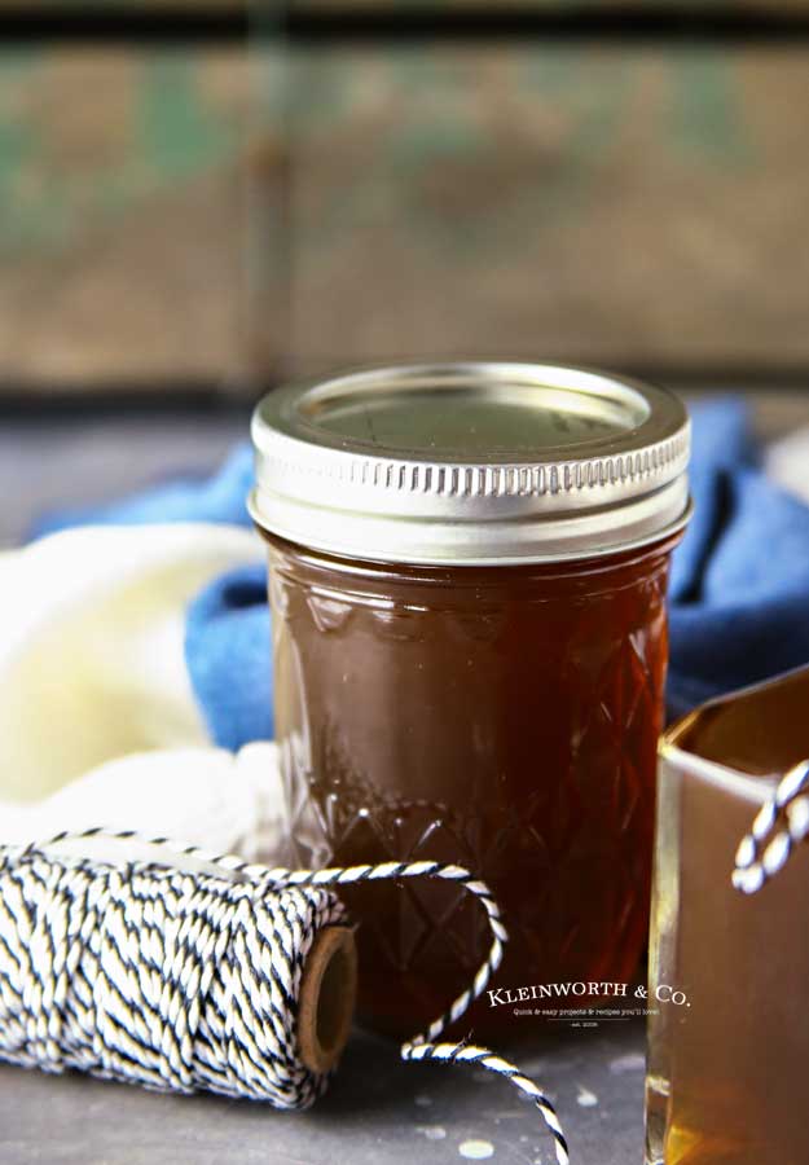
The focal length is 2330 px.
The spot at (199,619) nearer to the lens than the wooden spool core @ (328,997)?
No
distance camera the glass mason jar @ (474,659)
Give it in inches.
14.6
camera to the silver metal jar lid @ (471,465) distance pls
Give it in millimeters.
363
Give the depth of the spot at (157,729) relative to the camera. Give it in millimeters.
474
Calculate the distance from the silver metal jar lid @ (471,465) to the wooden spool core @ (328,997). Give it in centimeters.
9.1
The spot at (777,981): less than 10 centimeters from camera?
No
